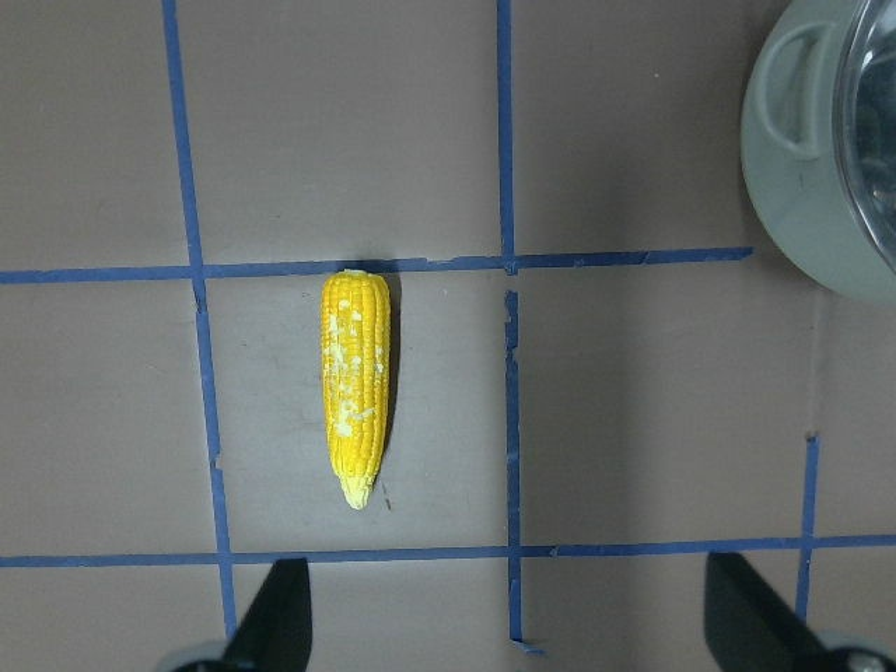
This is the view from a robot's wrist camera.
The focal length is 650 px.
Q: Is the corn near x=357, y=385 at a distance of less than 20 cm from the tips of the gripper fingers? True or false?
A: false
